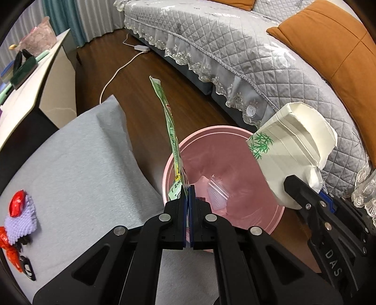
- In this picture, how far from the camera is the pink bin at (x=265, y=225)? Use cm.
- 23.4 centimeters or so.
- Work out how far point (x=121, y=140) is from the camera's viewpoint. Use cm.
- The camera is 28.0 centimeters from point (x=121, y=140).
- Compute the depth of the grey-covered table at (x=77, y=178) in camera coordinates. Use cm.
- 19.6 centimeters from the camera.
- Looking at this photo, what's the depth of point (x=96, y=185)? Use cm.
- Around 19.6 centimeters.
- distance from camera to point (x=115, y=166)? Use cm.
- That's 21.4 centimeters.
- Seen from the camera, which is farther off, point (x=281, y=215) or point (x=284, y=232)?
- Point (x=284, y=232) is further away.
- How far apart are the grey-covered table at (x=77, y=178) and the pink bin at (x=265, y=225) in real space, point to point? Use cm.
- roughly 36.3 centimeters
